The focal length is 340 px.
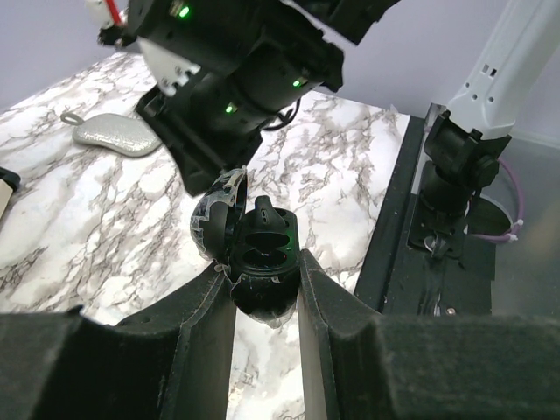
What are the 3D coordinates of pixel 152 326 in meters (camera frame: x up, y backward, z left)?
(-0.022, -0.068, 0.026)

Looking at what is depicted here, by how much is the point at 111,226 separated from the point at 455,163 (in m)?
0.451

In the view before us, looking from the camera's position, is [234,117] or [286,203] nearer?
[234,117]

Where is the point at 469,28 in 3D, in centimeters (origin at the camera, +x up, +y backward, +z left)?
(32.9, -60.0, -33.1)

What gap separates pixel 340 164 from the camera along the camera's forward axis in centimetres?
57.8

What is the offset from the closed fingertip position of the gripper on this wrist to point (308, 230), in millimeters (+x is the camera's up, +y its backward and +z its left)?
(-4, -324, -42)

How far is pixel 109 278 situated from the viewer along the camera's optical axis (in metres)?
0.406

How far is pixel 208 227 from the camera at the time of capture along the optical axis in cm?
10.5

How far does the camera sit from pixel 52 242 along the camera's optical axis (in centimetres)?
43.6

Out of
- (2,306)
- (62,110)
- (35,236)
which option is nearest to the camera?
(2,306)

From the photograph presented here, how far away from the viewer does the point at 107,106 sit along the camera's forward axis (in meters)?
0.659

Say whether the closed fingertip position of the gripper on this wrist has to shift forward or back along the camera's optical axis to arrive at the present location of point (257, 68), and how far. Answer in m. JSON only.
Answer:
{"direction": "forward", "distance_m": 0.067}

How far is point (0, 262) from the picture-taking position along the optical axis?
41.2cm

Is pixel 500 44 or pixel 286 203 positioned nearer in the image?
pixel 500 44

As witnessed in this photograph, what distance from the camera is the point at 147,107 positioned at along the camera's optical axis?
0.264m

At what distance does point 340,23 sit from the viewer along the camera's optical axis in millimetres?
196

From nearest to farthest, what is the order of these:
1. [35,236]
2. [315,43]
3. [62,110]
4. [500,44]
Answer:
1. [315,43]
2. [500,44]
3. [35,236]
4. [62,110]

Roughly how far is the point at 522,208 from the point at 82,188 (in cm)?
66.2

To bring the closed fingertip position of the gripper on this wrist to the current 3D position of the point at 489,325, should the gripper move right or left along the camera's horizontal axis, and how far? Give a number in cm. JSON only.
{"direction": "right", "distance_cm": 2.7}

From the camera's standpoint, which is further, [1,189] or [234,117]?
[1,189]

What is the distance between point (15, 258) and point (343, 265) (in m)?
0.407

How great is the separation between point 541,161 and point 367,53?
38.1 centimetres

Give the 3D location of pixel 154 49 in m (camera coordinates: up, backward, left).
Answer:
(0.093, -0.193, 0.073)

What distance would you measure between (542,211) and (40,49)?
947 mm

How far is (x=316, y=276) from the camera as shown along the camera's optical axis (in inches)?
4.23

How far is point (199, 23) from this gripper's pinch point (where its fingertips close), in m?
0.127

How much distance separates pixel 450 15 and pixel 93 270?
696 millimetres
